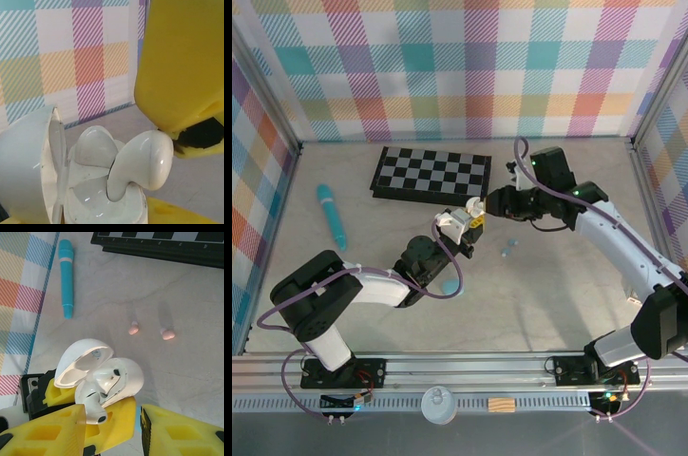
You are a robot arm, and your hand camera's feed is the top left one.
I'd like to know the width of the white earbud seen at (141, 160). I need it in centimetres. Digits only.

1.7

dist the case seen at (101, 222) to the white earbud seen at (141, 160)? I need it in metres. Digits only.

0.017

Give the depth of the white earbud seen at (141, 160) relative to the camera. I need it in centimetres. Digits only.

6.6

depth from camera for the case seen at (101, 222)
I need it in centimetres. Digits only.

6.0

